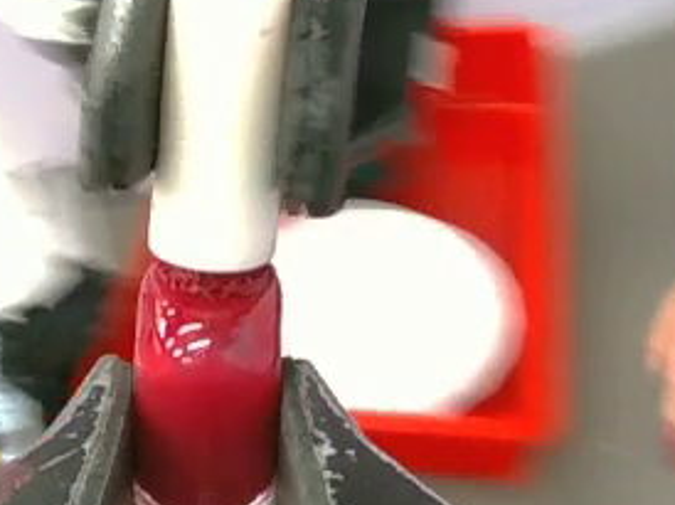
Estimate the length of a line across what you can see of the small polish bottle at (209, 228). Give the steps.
True size ≈ 1.6 cm
Endpoints: (149, 226), (277, 232)
Apparent size = √((277 - 149)² + (232 - 226)²) = 128 px
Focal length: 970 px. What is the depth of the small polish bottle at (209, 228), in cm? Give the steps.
Depth = focal length × true size / apparent size = 970 × 1.6 / 128 = 12.1 cm
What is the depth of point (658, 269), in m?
0.721
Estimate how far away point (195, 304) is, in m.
0.119
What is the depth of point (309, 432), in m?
0.110
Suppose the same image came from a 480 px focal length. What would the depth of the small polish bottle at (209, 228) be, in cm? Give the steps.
Depth = focal length × true size / apparent size = 480 × 1.6 / 128 = 6.0 cm
